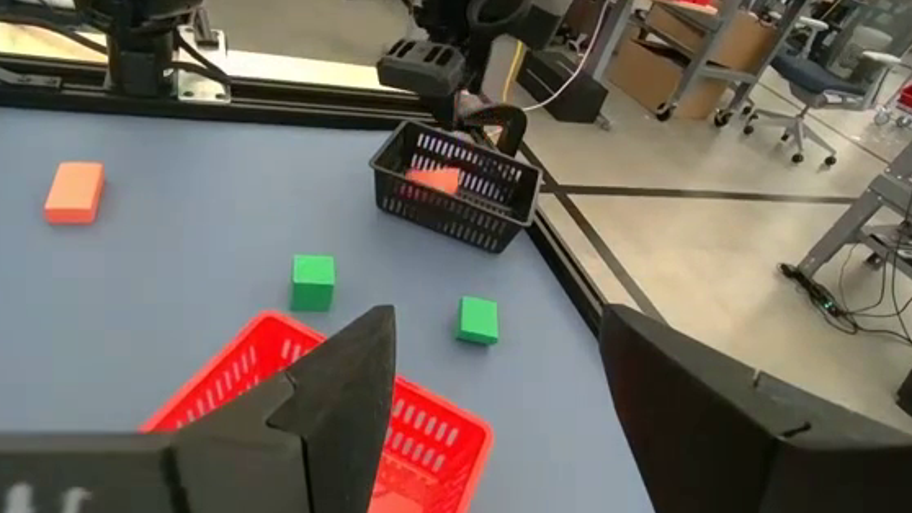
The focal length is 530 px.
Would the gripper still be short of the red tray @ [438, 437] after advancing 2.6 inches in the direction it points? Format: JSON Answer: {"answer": true}
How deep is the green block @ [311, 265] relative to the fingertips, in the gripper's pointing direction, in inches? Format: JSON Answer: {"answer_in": 10.2}
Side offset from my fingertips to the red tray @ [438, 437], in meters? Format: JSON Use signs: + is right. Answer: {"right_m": -0.015}
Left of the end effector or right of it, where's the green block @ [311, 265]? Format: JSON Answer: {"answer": "left"}
